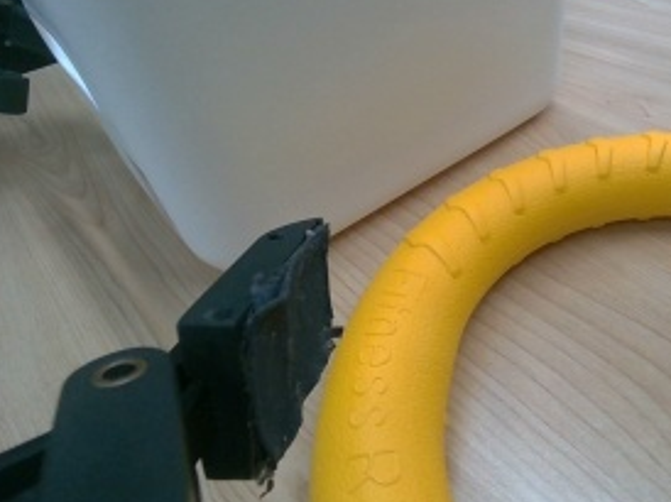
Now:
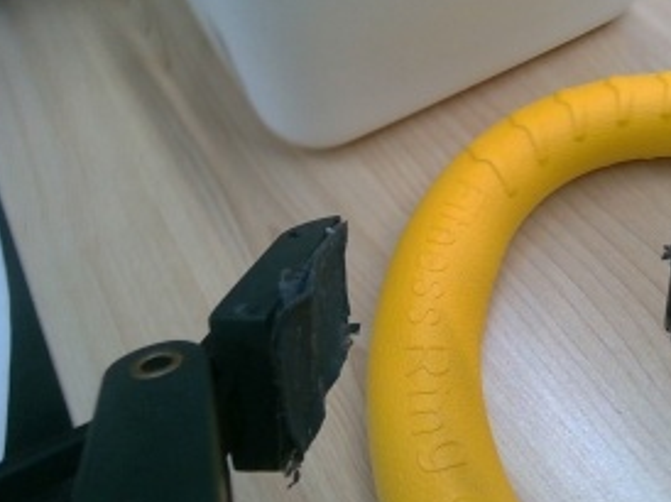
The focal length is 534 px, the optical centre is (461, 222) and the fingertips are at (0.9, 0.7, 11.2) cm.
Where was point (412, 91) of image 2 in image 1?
[347, 199]
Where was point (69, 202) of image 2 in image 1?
out of view
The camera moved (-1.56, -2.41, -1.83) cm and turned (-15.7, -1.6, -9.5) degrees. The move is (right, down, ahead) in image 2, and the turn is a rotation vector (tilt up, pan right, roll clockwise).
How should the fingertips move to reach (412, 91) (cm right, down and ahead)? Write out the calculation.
Match in image 1: (347, 199)
Lens distortion: small
Without the rotation = (347, 199) rotated by (15.7, 1.6, 9.5) degrees = (375, 29)
Shift in y = 29 − 91 = -62 px
Pixels from centre = 29 − 222 = -193 px
Depth = (focal length × move down − pixels from centre × move ahead) ÷ shift = (534 × (-2.41) − (-193) × (-1.83)) ÷ (-62) = (-1286.94 − 353.19) ÷ (-62) = -1640.13 ÷ (-62) = 26.5 cm
Right of the camera = (x − centre x) × depth ÷ focal length = (412 − 461) × 26.5 ÷ 534 = -2.4 cm
Down from the camera = (y − centre y) × depth ÷ focal length = (91 − 222) × 26.5 ÷ 534 = -6.5 cm
Offset = (right, down, depth) − fingertips = (-2.4, -6.5, 26.5) − (0.9, 0.7, 11.2) = (-3.3, -7.2, 15.3) cm
Would closing now pinch that exact spot? no
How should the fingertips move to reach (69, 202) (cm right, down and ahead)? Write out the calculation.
Match in image 1: out of view, so can't triangulate
Estimated depth ≈ 25.9 cm
Right of the camera ≈ -19.2 cm
Down from the camera ≈ -1.0 cm
Offset = (right, down, depth) − fingertips = (-19.2, -1.0, 25.9) − (0.9, 0.7, 11.2) = (-20.1, -1.7, 14.7) cm
Would closing now pinch that exact spot? no
